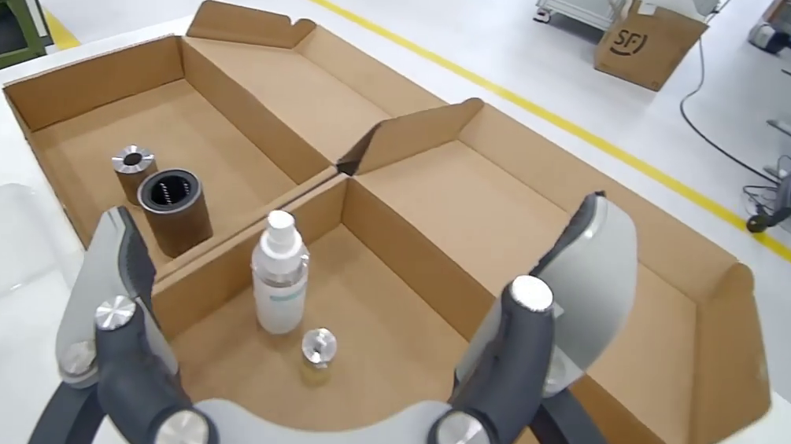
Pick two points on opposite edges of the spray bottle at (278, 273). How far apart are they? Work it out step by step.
Physical size ~ 3.7 cm
Endpoints: (252, 273), (308, 273)
Apparent size = 308 - 252 = 56 px
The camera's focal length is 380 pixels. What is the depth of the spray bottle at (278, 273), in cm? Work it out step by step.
Depth = focal length * physical size / apparent size = 380 * 3.7 / 56 = 25.1 cm
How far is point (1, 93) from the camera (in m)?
0.488
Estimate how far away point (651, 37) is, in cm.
177.4
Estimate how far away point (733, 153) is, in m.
1.586
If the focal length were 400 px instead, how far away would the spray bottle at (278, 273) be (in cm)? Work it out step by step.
Depth = focal length * physical size / apparent size = 400 * 3.7 / 56 = 26.4 cm
